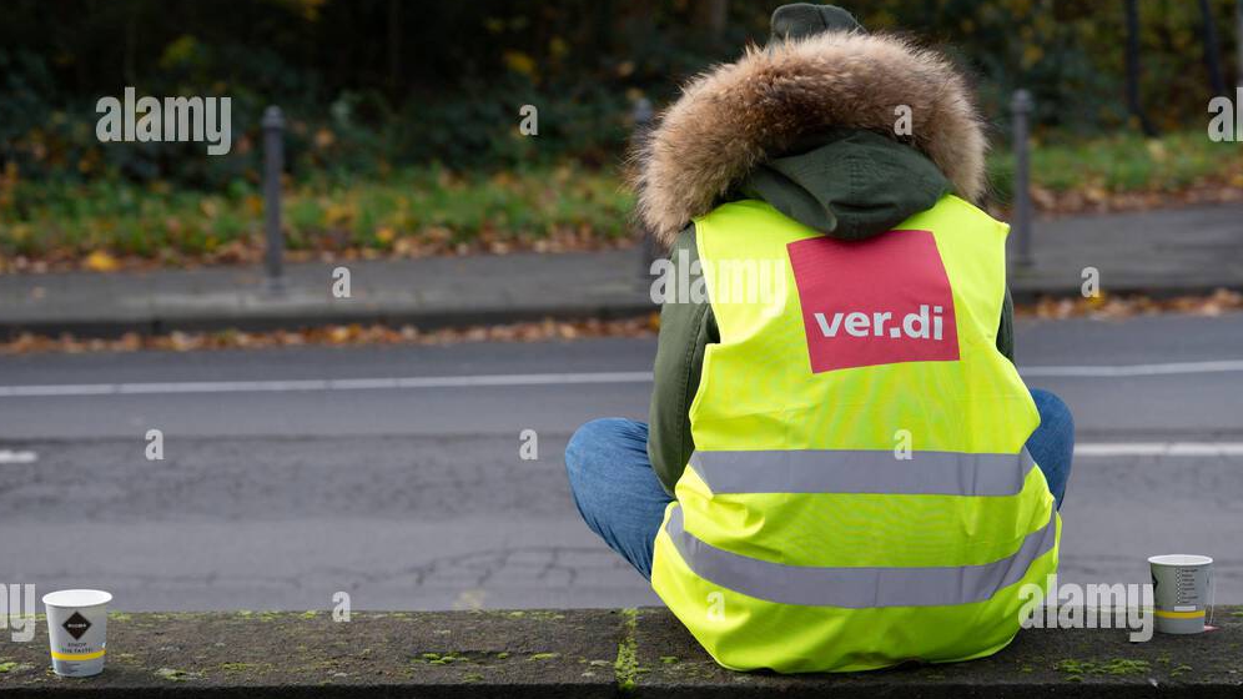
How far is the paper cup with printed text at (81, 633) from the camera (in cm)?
363.1
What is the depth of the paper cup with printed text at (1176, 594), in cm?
389.1
